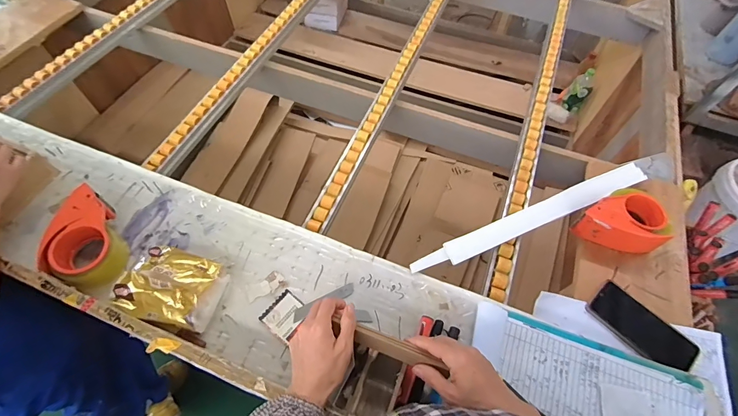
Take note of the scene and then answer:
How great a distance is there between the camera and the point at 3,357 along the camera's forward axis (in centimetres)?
53.4

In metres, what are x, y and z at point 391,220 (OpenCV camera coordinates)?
(0.082, 0.046, 1.295)

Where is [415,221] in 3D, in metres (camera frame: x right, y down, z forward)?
(0.166, 0.050, 1.283)

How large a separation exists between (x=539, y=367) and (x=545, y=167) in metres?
0.50

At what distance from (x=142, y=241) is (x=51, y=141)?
32.5 centimetres

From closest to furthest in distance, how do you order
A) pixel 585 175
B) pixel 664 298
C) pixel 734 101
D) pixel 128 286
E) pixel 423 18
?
pixel 128 286, pixel 664 298, pixel 585 175, pixel 423 18, pixel 734 101

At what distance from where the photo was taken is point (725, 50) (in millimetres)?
1726

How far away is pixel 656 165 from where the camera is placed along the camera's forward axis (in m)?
0.78

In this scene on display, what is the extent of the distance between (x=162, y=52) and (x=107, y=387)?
0.93 m

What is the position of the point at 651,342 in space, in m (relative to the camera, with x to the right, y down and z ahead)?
(0.457, 0.218, 0.582)

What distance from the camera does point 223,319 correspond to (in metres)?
0.56

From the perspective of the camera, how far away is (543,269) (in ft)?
3.78

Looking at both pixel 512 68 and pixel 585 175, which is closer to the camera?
pixel 585 175

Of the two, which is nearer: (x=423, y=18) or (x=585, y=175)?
(x=585, y=175)

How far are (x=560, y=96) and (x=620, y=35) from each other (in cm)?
44.1

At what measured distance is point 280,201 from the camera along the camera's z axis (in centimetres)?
130.0

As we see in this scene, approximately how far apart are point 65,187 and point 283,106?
912 mm

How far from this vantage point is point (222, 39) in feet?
5.96

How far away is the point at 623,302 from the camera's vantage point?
2.028 ft

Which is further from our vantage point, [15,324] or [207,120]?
[207,120]

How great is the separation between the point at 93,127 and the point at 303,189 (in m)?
0.79

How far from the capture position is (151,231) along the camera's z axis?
24.80 inches

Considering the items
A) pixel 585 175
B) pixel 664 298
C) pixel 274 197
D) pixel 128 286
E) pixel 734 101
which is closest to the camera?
pixel 128 286
